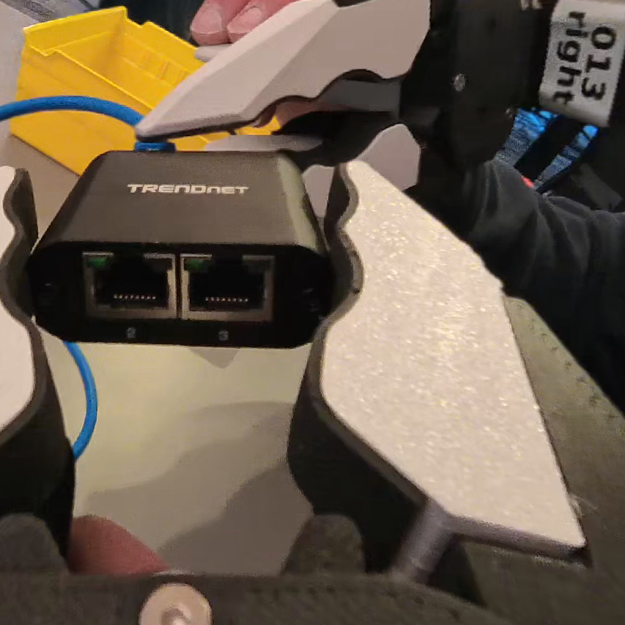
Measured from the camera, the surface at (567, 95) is 22 centimeters away.
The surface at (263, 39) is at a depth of 15 centimeters.
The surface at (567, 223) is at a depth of 45 centimeters.
